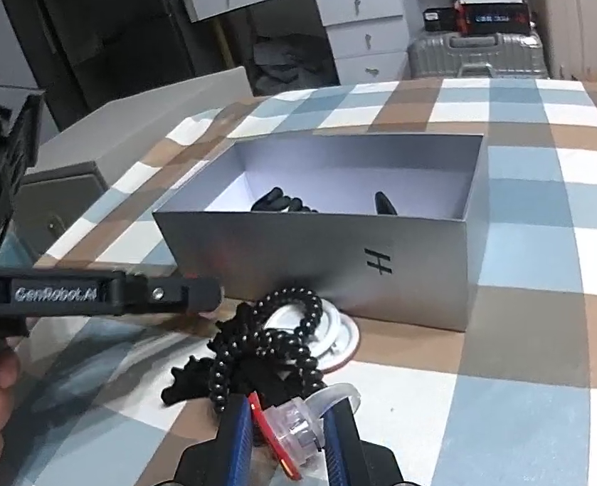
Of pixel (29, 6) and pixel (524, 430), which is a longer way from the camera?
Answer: pixel (29, 6)
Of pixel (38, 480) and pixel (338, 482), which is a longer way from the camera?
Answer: pixel (38, 480)
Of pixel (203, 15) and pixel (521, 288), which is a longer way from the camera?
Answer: pixel (203, 15)
